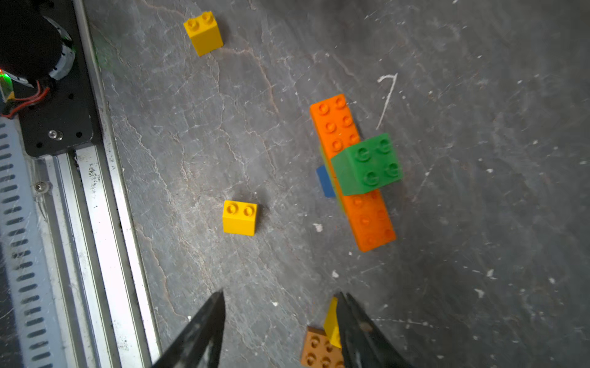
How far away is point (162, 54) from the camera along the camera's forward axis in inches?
9.47

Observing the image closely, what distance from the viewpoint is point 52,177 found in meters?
0.22

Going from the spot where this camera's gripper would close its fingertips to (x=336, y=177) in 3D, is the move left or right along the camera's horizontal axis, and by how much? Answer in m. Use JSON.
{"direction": "right", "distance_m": 0.045}

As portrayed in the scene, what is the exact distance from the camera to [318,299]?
0.23 metres

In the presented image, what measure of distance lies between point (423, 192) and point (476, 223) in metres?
0.07

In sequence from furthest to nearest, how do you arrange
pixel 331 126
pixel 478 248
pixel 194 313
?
1. pixel 478 248
2. pixel 194 313
3. pixel 331 126

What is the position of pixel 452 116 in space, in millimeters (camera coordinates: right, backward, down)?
(208, -254, -79)

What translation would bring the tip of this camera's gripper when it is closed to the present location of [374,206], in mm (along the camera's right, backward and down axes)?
(77, -82, -33)

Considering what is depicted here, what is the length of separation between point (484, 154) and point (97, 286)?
0.46m

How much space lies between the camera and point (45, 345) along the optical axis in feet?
0.68

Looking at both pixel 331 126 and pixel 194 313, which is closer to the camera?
pixel 331 126

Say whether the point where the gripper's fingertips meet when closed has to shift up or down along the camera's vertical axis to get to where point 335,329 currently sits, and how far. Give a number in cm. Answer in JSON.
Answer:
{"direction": "down", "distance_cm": 8.0}

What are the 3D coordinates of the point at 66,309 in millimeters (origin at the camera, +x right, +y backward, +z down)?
(-224, -213, 121)

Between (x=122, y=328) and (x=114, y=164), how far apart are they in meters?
0.16

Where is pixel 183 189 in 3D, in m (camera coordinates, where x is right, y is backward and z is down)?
(-0.112, -0.230, 0.005)

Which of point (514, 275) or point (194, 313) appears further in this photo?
point (514, 275)

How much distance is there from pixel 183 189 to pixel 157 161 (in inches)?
1.61

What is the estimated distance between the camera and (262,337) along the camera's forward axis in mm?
223

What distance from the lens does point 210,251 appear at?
227mm

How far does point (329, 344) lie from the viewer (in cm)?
21.6

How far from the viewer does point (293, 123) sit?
24.3 cm

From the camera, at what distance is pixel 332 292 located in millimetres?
231

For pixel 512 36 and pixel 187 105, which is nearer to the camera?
pixel 187 105

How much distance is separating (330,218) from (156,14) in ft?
0.99

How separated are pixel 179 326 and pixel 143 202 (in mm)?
130

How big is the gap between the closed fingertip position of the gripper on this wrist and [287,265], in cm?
13.9

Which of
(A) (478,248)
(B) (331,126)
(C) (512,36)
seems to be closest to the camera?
(B) (331,126)
